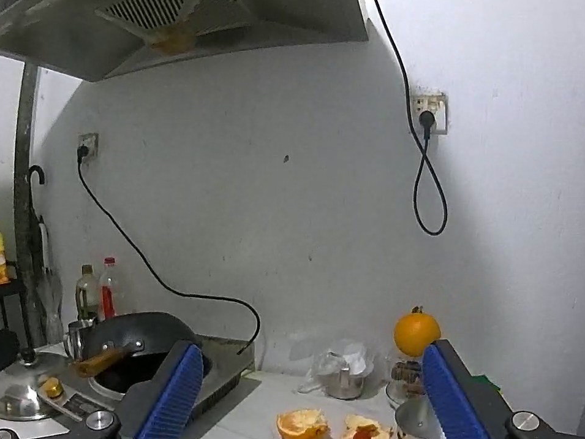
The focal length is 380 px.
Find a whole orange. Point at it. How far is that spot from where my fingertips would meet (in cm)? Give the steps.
Where the fingertips would meet: at (315, 346), depth: about 12.9 cm
Whole orange: at (417, 328), depth: about 69.5 cm
Forward = object depth - fingertip depth = 69.5 - 12.9 = 56.6 cm
Right of the fingertips: about 20.2 cm
Down from the fingertips: about 12.8 cm
Total distance = sqrt(forward^2 + right^2 + down^2) = sqrt(56.6^2 + 20.2^2 + 12.8^2) = 61.4 cm
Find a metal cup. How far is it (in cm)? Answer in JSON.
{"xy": [73, 339], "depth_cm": 85.6}
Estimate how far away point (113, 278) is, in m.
0.959
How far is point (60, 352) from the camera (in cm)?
90.8
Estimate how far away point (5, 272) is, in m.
0.962
